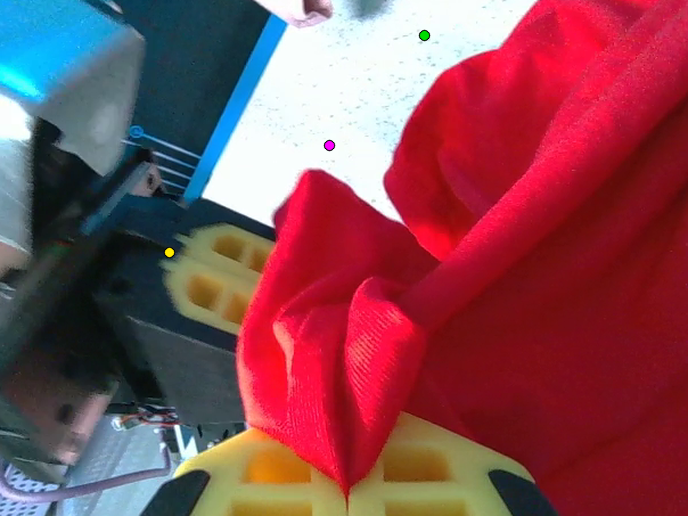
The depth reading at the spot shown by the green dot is 0.347 m.
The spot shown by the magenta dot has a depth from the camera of 0.408 m.
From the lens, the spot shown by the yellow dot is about 0.131 m away.
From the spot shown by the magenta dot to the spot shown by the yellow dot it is 0.298 m.
